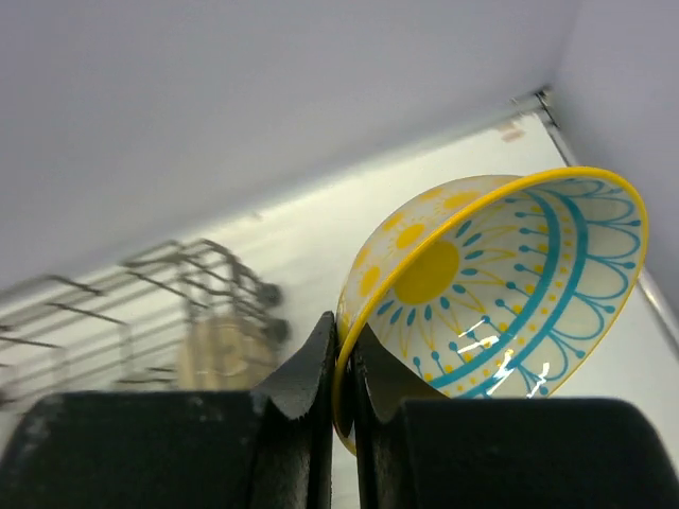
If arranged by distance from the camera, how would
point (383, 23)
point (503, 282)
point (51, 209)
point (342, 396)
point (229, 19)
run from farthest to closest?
point (51, 209) → point (383, 23) → point (229, 19) → point (503, 282) → point (342, 396)

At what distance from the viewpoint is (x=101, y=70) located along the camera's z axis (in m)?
0.39

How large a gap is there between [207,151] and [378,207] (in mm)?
232

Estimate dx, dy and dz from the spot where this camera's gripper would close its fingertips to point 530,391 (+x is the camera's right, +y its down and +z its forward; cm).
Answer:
(7.8, 3.7, 2.3)

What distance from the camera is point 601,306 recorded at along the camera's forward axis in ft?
0.54

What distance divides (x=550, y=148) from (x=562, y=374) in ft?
1.53

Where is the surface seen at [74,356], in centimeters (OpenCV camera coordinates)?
(-37.1, 13.0, 56.0)

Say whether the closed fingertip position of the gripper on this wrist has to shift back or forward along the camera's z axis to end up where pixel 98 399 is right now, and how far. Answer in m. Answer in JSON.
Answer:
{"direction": "back", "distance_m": 0.115}

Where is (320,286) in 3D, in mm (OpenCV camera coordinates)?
(-35, 33, 547)

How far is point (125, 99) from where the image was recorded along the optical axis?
16.61 inches

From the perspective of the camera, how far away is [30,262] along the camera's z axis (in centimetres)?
62.0

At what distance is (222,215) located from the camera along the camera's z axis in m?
0.60

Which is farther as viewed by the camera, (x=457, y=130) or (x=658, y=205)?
(x=457, y=130)

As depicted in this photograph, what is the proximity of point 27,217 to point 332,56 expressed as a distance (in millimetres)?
446

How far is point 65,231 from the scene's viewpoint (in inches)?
23.07

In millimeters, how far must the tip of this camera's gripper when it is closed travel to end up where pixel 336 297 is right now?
391

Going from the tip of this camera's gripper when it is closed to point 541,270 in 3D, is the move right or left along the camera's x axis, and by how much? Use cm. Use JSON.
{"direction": "right", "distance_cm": 8.3}

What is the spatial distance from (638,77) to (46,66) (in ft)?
1.88

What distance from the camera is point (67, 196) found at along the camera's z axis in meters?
0.53

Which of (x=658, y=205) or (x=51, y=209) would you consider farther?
(x=51, y=209)

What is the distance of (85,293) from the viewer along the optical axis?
0.59 m

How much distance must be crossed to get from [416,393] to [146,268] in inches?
22.95

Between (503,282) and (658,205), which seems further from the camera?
(658,205)

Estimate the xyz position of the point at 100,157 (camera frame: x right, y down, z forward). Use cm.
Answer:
(-29.0, -12.1, 48.3)

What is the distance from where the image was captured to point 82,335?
568mm

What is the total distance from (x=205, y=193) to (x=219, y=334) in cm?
25.2

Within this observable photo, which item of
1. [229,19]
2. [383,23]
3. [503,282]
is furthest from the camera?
[383,23]
